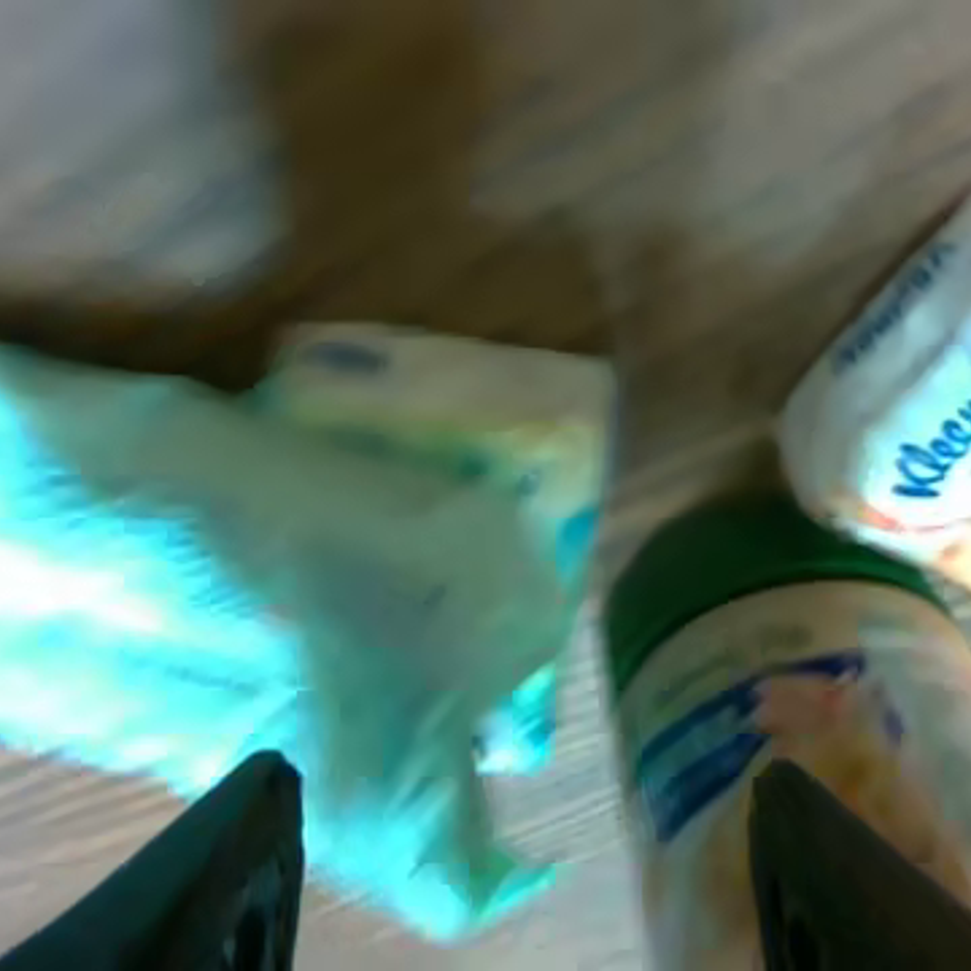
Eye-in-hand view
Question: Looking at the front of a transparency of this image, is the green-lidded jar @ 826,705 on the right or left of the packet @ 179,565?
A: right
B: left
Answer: A

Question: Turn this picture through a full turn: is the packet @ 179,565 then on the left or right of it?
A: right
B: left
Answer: B

